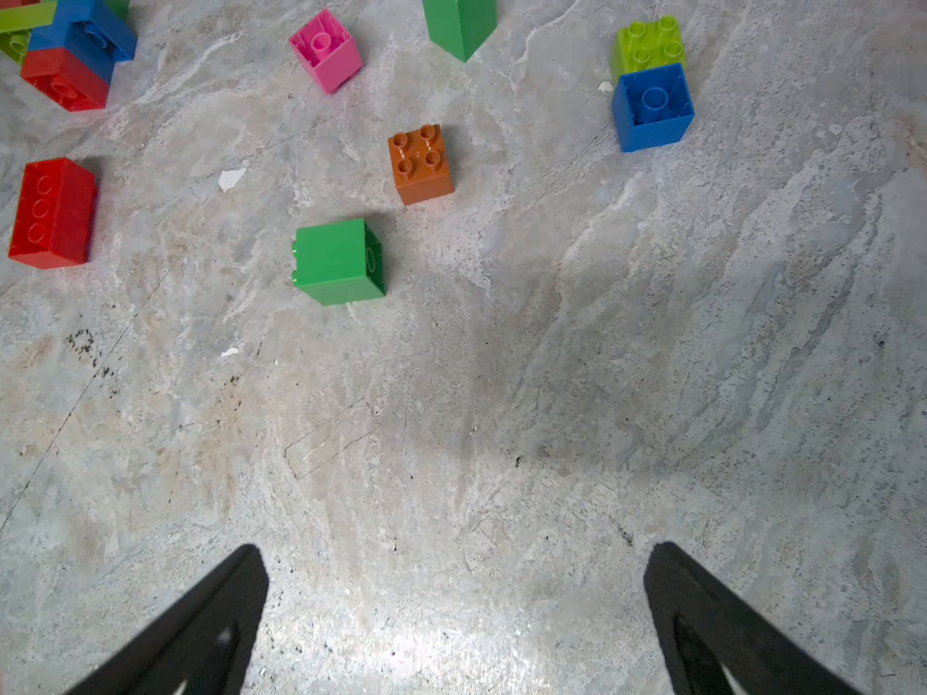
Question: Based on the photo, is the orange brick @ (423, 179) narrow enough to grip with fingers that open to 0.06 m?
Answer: Yes.

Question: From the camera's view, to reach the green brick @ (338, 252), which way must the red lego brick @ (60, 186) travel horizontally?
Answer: Right.

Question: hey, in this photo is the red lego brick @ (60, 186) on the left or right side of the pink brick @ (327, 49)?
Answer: Left.

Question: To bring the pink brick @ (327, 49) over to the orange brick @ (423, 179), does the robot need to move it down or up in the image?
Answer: Down.

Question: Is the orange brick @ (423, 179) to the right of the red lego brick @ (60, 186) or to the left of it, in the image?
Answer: Right.

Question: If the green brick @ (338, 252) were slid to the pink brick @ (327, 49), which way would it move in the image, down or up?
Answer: Up.

